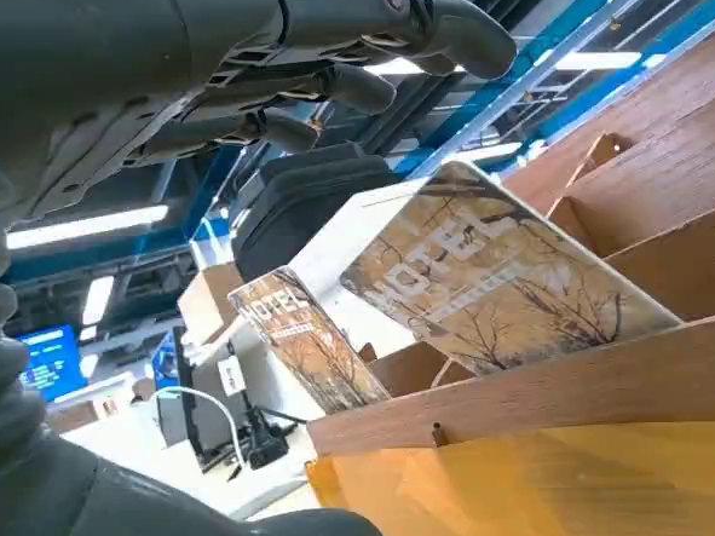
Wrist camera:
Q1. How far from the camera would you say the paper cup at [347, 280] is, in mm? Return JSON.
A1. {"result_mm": null}

